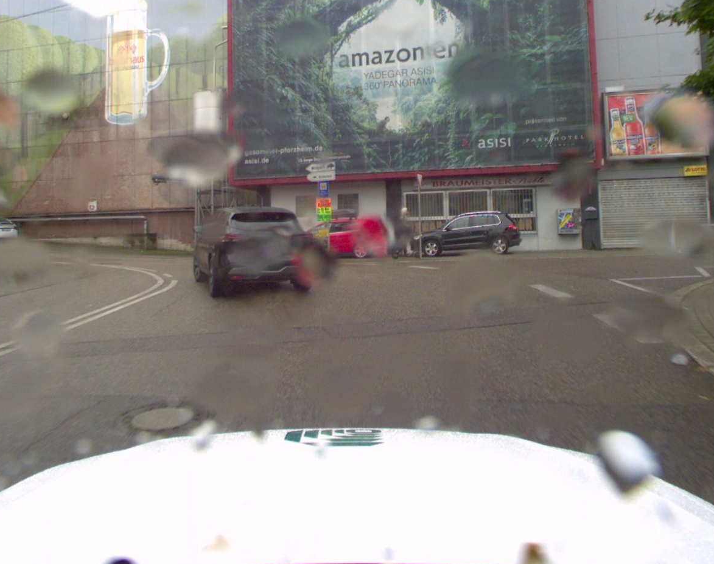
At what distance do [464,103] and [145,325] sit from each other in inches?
779

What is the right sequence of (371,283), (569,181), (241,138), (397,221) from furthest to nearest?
(241,138) > (569,181) > (397,221) > (371,283)

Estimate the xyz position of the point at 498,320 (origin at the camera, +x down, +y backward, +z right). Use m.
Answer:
(0.46, -7.88, 1.81)

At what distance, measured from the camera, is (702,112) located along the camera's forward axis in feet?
31.8

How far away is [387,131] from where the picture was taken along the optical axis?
25114mm

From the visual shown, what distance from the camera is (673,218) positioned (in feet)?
79.8

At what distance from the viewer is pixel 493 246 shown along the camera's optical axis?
23124 millimetres

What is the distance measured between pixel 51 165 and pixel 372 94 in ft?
81.8

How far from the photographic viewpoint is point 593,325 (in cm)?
736

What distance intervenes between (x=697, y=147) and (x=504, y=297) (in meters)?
18.6

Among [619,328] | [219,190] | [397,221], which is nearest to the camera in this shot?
[619,328]

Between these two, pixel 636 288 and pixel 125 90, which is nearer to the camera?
pixel 636 288

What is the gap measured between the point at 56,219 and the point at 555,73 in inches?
1243

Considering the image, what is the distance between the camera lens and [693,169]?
23.8 meters

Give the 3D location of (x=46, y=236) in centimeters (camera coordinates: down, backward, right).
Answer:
(-297, -3793, -2058)

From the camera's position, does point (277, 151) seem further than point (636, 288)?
Yes

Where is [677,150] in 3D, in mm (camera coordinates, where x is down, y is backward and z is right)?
(-5207, -23668, 12650)

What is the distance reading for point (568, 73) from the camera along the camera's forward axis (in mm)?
23468

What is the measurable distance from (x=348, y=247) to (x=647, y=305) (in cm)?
1688

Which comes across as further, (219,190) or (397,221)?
(219,190)

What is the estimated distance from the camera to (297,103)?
1016 inches

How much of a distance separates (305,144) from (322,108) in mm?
1728

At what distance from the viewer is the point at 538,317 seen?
26.1 feet
